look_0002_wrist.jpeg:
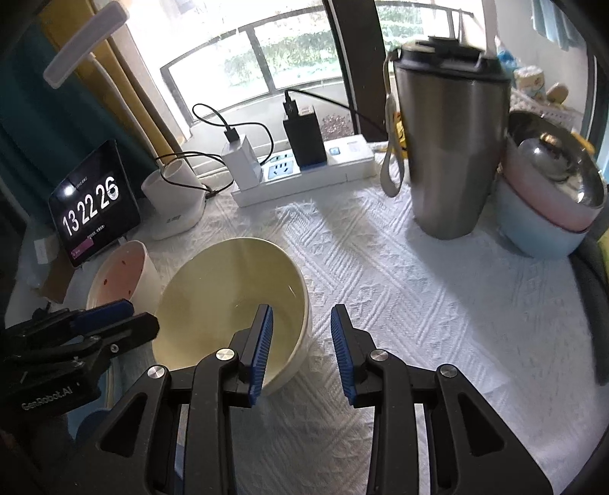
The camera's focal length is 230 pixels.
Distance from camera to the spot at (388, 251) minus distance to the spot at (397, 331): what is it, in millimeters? The gap is 44 millimeters.
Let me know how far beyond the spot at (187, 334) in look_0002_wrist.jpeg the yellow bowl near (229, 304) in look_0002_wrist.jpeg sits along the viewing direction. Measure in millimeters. Just about 30 millimeters.
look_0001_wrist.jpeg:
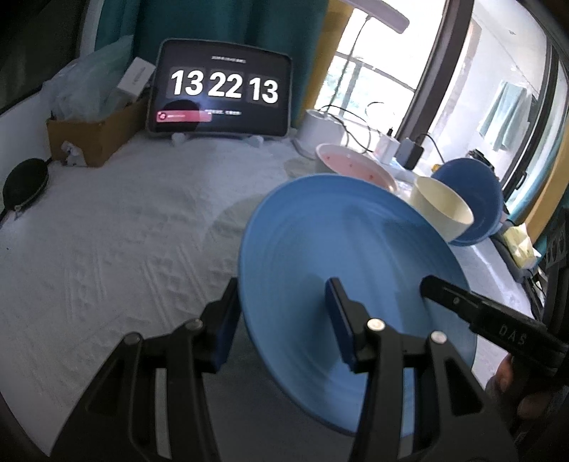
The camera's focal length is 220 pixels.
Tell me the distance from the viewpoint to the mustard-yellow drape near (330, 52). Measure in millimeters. 308 millimeters, roughly.
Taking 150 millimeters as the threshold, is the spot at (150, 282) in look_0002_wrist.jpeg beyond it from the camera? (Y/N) Y
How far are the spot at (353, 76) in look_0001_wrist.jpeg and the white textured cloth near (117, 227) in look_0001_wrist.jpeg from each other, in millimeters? Approximately 2098 millimeters.
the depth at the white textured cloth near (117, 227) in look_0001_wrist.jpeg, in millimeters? The camera is 157 millimeters from the white textured cloth near (117, 227) in look_0001_wrist.jpeg.
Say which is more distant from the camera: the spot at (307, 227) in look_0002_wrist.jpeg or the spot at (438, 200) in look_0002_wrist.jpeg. It's the spot at (307, 227) in look_0002_wrist.jpeg.
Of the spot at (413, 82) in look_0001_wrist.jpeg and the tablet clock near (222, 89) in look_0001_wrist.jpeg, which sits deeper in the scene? I think the spot at (413, 82) in look_0001_wrist.jpeg.
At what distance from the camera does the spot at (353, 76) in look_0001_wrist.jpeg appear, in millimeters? 1537 millimeters.
